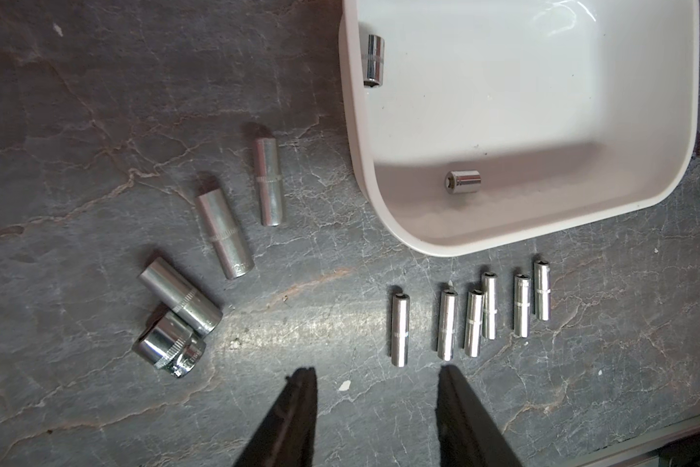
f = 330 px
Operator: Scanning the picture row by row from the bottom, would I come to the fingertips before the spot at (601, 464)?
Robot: No.
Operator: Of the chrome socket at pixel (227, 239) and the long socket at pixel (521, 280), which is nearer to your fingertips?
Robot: Pretty sure it's the chrome socket.
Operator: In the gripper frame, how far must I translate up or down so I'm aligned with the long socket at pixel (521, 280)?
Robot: The gripper should go 88 mm down.
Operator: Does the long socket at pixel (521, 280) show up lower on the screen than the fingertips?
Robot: No.
